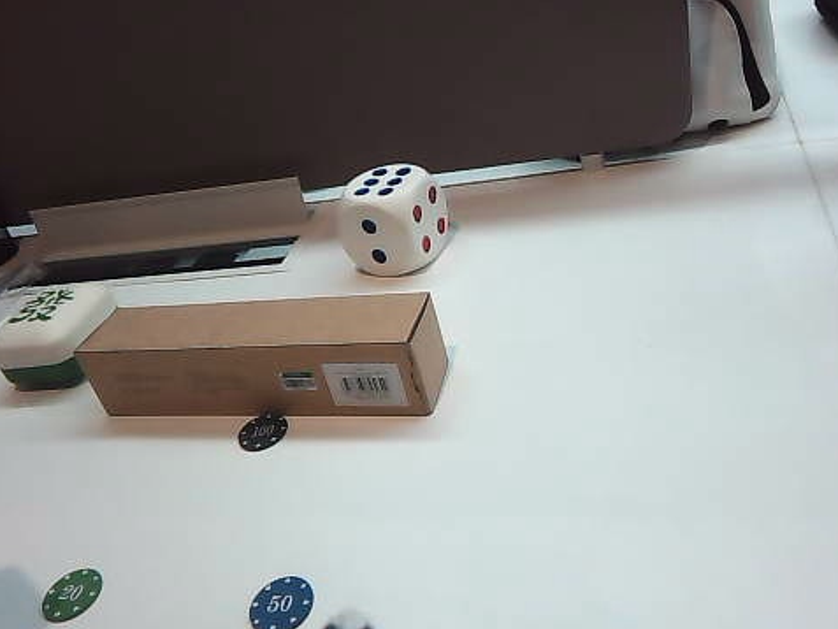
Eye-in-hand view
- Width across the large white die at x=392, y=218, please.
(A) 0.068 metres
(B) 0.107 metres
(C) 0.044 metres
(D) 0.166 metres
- B
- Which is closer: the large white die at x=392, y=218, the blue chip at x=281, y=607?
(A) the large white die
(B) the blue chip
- B
